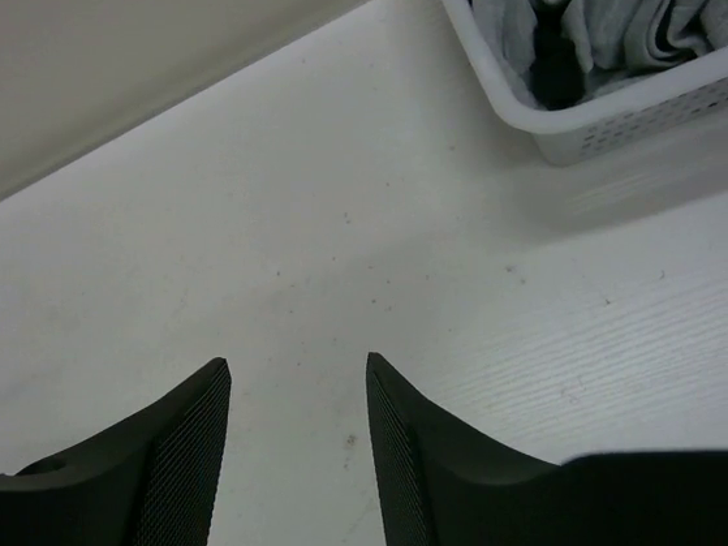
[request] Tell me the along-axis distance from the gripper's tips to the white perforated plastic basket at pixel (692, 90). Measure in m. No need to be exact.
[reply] 0.17 m
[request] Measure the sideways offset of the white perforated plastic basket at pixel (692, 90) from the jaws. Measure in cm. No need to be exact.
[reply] 21 cm right
